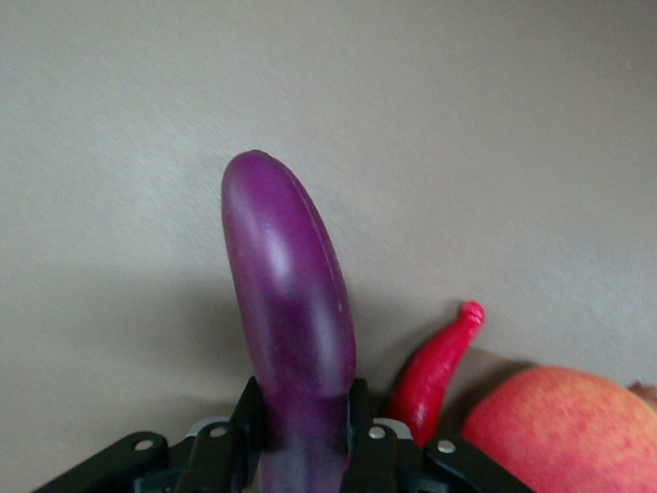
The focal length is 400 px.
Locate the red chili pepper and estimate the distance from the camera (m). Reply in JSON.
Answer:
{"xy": [435, 370], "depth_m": 0.167}

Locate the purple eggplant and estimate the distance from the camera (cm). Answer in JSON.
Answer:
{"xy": [287, 298], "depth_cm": 12.9}

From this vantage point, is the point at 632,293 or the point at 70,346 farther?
the point at 632,293

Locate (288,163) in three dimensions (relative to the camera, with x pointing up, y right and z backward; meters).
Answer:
(0.038, -0.018, -0.172)

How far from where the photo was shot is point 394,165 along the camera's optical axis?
0.588 ft

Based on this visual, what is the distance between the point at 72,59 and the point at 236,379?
5.77 inches

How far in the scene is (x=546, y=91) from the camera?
0.192m

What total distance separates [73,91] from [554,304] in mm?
233

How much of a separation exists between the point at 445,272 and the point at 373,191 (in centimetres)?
5.0

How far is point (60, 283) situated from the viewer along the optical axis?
157 millimetres

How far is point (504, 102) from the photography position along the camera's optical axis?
188 mm

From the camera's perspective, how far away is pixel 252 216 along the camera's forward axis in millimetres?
132

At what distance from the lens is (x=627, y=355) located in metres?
0.198

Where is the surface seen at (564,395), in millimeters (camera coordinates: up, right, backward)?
(-53, 84, -143)

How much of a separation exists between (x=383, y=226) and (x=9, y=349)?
6.24 inches

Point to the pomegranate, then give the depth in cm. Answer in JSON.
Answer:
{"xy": [559, 431], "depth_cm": 13.6}

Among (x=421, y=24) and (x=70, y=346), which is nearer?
(x=70, y=346)

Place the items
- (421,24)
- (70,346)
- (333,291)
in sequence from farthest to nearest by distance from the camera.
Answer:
(421,24)
(70,346)
(333,291)

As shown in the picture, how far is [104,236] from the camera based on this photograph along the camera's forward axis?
16.0 cm

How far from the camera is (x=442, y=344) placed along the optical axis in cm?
17.2
